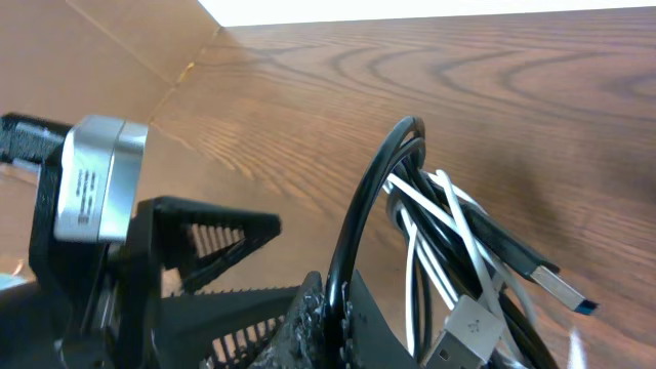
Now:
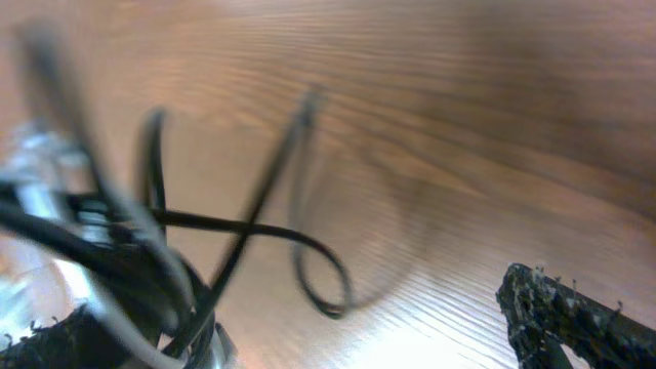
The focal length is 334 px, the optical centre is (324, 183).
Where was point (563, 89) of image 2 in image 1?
[509, 226]
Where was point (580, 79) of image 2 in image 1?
[519, 222]
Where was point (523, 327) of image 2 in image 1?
on the gripper
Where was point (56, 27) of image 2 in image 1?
[134, 76]
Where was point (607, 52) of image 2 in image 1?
[534, 211]
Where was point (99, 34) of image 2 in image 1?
[165, 86]
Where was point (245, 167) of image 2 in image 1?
[290, 228]
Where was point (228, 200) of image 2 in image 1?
[272, 250]
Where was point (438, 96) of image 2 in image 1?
hidden
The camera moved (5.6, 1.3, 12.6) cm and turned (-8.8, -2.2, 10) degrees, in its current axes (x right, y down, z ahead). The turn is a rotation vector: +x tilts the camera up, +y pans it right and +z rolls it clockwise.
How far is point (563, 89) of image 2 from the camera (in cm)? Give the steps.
Same point in image 1: (509, 226)
Lens distortion: small
Without the rotation = (509, 226) rotated by (8.8, 2.2, -10) degrees = (526, 141)
Disparity in y = 141 - 89 = 52 px
Pixels from centre = 141 - 183 = -42 px
Depth = (focal length · move down - pixels from centre · move ahead) / disparity = (334 · 1.3 - (-42) · 12.6) / 52 = (434.2 - (-529.2)) / 52 = 963.4 / 52 = 18.5 cm
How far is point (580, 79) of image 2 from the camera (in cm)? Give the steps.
Same point in image 1: (519, 222)
Lens distortion: small
Without the rotation = (519, 222) rotated by (8.8, 2.2, -10) degrees = (536, 135)
Disparity in y = 135 - 79 = 56 px
Pixels from centre = 135 - 183 = -48 px
Depth = (focal length · move down - pixels from centre · move ahead) / disparity = (334 · 1.3 - (-48) · 12.6) / 56 = (434.2 - (-604.8)) / 56 = 1039 / 56 = 18.6 cm
